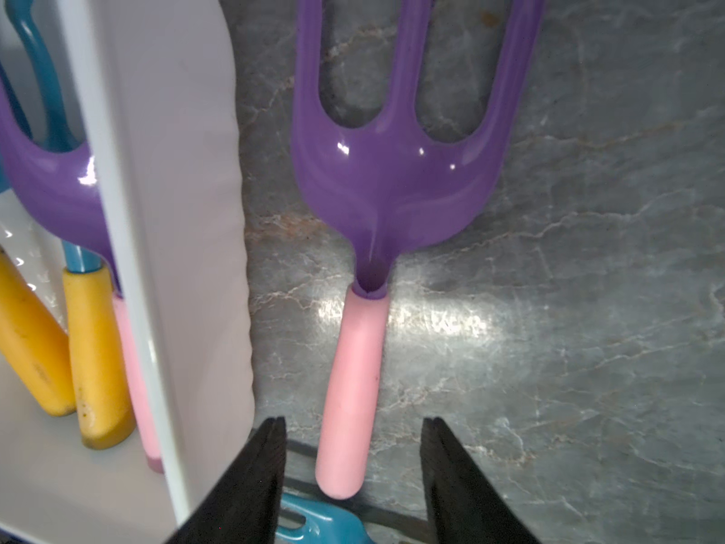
(1) How far is the point at column 422, row 75 away from the point at column 396, row 101 (mm)? A rough figure will do.
Solution: Approximately 12 mm.
(2) How far from the camera would you say the point at column 396, row 101 is (mm)? A rough figure will do.
Solution: Approximately 98 mm.
(3) Which one's nearer, the point at column 11, row 311 or the point at column 422, row 75?
Solution: The point at column 422, row 75.
